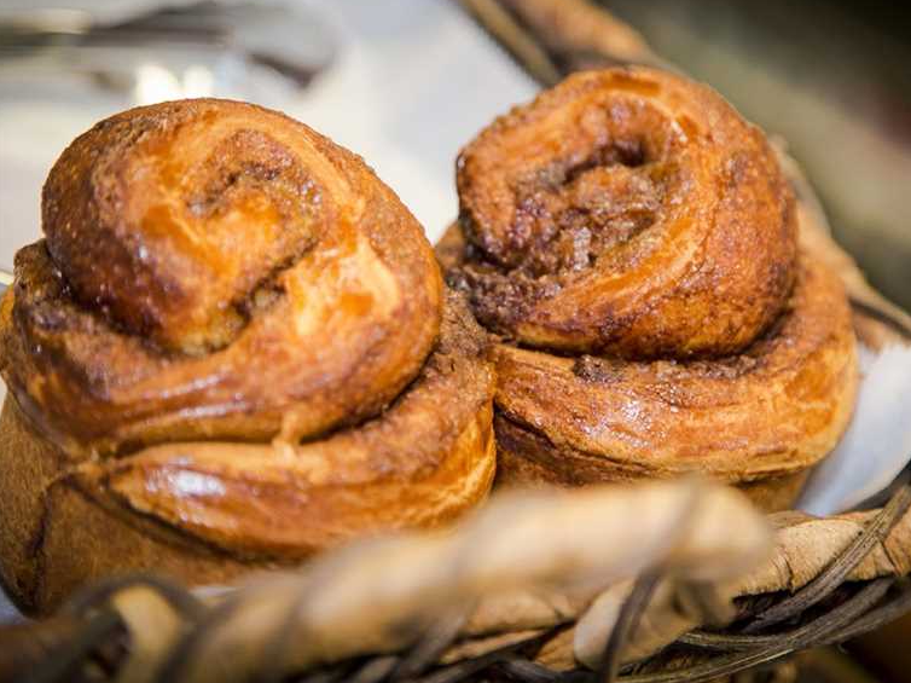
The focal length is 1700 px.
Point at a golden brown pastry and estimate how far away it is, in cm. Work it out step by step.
Position in the image: (648, 290)
Edge pixels: (528, 105), (785, 504)
Apparent size = sqrt((785 - 528)^2 + (504 - 105)^2) = 475 px
True size ≈ 9.2 cm
Depth = focal length * true size / apparent size = 1700 * 9.2 / 475 = 32.9 cm
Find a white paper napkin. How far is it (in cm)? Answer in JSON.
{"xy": [888, 421], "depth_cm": 36.3}
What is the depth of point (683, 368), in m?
0.329
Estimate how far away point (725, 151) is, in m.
0.338
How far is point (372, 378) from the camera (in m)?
0.293
